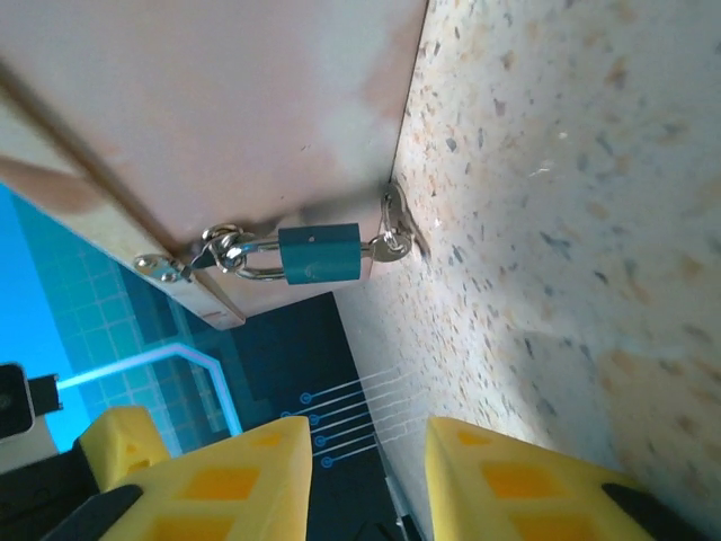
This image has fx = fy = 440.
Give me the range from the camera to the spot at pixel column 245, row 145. The depth is 10.0 centimetres.
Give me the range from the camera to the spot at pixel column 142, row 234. The depth is 11.5 centimetres.
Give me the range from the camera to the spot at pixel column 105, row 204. The depth is 9.8 centimetres.
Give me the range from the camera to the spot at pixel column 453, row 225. The depth is 10.1 centimetres.
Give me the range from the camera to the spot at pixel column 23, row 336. The depth is 64.8 centimetres.
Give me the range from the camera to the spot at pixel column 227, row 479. The depth is 7.0 centimetres.
